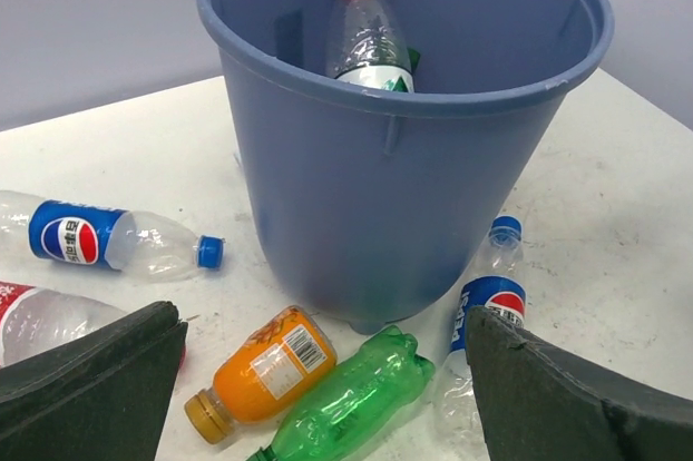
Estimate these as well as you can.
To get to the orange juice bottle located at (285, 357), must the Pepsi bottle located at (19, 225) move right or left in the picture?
Right.
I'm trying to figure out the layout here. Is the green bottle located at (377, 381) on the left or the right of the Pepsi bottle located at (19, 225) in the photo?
Right.
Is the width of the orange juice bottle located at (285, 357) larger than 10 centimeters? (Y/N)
N.
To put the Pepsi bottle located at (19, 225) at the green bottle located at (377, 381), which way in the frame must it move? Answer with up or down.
Down.
